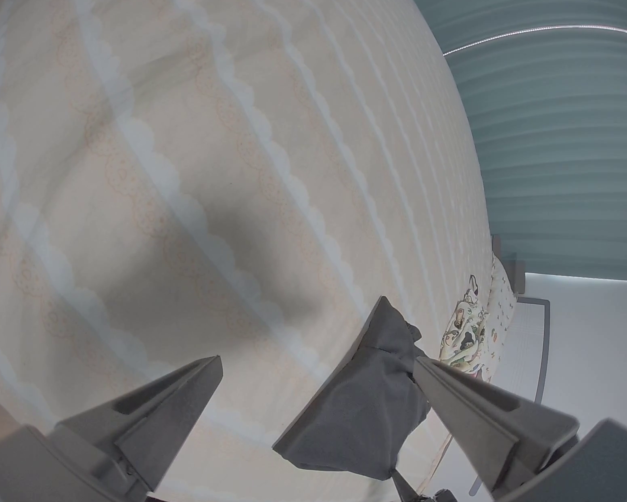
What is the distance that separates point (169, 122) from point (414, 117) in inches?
14.80

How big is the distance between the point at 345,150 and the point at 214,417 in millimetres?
252

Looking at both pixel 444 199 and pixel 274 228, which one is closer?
pixel 274 228

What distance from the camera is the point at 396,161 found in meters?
0.261

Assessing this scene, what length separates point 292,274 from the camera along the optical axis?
158 mm

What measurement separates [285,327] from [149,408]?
0.378ft

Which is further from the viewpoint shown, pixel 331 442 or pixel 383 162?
pixel 383 162

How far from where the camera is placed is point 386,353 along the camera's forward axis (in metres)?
0.204

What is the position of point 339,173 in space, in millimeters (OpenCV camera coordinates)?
(24, -73, 191)

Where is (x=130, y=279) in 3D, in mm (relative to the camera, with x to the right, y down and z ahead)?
(-98, 14, 89)

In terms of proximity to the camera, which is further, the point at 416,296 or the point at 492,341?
the point at 492,341

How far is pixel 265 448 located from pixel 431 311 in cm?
35.3

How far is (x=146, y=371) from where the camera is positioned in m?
0.090

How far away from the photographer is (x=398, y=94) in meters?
0.280

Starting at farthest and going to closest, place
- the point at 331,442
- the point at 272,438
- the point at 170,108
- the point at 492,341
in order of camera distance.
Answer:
1. the point at 492,341
2. the point at 331,442
3. the point at 272,438
4. the point at 170,108

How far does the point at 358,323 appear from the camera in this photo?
0.211 meters

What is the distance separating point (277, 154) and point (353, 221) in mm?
96

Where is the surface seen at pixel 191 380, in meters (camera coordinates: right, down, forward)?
(-0.046, 0.048, 0.064)

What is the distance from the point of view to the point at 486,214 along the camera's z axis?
3.205 feet

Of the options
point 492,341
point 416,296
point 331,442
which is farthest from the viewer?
point 492,341

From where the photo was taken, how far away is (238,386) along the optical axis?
0.126 meters

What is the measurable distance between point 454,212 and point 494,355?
992 millimetres

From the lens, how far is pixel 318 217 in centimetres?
17.4
